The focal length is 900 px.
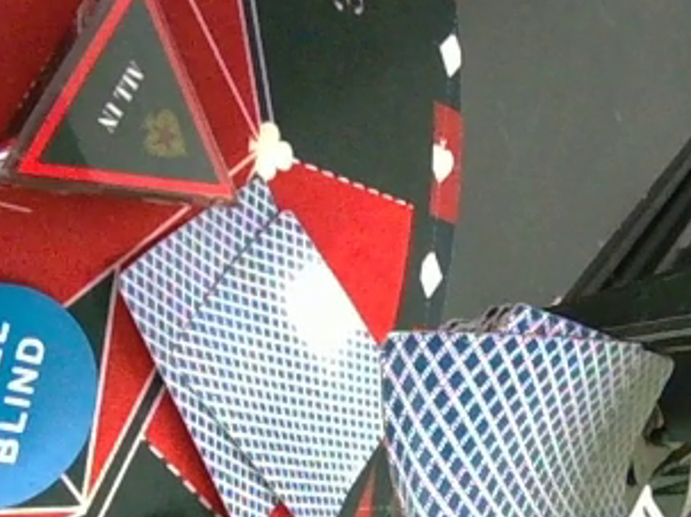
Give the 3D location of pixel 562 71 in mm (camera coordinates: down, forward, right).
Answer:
(-87, 411, 101)

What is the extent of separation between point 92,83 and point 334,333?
0.360ft

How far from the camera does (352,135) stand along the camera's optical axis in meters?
0.293

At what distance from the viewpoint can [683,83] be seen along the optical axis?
53.4 centimetres

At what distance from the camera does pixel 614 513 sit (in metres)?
0.146

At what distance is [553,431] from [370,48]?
194 millimetres

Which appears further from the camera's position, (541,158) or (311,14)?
(541,158)

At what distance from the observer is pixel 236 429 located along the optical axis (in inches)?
9.59

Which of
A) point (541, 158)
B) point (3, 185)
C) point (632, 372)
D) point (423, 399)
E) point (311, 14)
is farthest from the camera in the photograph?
point (541, 158)

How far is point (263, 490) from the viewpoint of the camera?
0.835 feet

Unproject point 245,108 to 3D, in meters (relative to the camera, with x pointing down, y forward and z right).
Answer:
(-0.042, 0.257, -0.028)

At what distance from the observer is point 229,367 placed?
9.68 inches

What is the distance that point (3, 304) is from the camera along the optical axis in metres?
0.198

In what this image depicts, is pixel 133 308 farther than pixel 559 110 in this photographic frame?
No

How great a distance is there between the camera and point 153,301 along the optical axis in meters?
0.226

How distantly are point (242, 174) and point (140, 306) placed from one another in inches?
2.10

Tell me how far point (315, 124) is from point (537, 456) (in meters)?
0.167

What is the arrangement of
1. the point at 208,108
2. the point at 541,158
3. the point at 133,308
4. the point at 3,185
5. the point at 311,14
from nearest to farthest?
the point at 3,185 < the point at 133,308 < the point at 208,108 < the point at 311,14 < the point at 541,158

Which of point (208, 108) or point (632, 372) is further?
point (208, 108)

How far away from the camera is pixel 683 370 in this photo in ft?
1.461

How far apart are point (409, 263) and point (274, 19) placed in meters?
0.096

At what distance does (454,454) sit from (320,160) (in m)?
0.169

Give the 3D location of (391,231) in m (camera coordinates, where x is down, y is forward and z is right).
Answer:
(-0.009, 0.308, 0.016)
